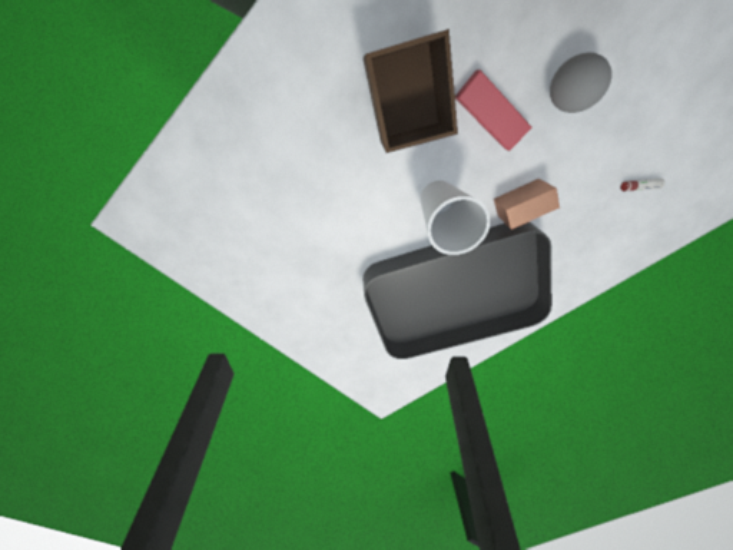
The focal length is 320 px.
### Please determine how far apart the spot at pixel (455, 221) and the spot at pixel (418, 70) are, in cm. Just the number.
17.9

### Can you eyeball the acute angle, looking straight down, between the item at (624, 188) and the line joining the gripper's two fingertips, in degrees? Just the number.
4

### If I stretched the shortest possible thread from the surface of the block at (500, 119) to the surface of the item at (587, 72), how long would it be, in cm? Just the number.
2.9

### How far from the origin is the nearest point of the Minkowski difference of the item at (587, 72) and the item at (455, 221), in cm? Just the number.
13.3

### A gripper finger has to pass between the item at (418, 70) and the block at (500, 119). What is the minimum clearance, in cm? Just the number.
1.8

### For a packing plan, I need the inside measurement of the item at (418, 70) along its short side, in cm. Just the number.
6.8

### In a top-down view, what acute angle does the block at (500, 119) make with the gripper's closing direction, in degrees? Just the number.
37

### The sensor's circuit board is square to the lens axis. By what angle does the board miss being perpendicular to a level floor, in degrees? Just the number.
58

